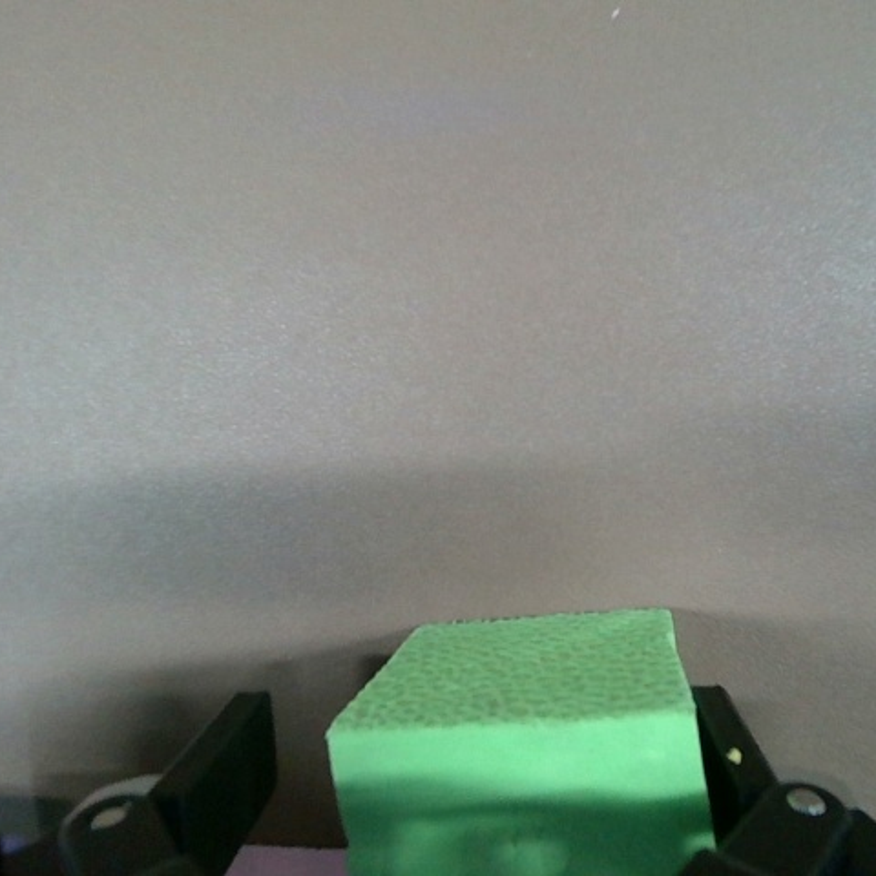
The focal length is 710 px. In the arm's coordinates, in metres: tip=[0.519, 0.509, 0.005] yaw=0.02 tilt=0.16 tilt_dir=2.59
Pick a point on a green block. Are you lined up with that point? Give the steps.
Green block: pixel (522, 747)
Where the gripper would land: (483, 697)
Offset right in the image ~ 0.016 m
Offset up in the image ~ 0.015 m (measured parallel to the ground, though from here the point appears below the landing spot)
Image right, in the arm's axes = (cos(yaw), sin(yaw)) = (cos(0.02), sin(0.02)) = (1.000, 0.020)
Image up, in the arm's axes = (-sin(yaw), cos(yaw)) = (-0.020, 1.000)
Move = offset right * image right + offset up * image up = 0.016 * (1.000, 0.020) + 0.015 * (-0.020, 1.000) = (0.016, 0.015) m
New position = tip + move = (0.519, 0.509) + (0.016, 0.015) = (0.535, 0.524) m
Length of the move = sqrt(0.016**2 + 0.015**2) = 0.022 m
Lined up (within 0.02 m)? 0.022 >= 0.02, so no
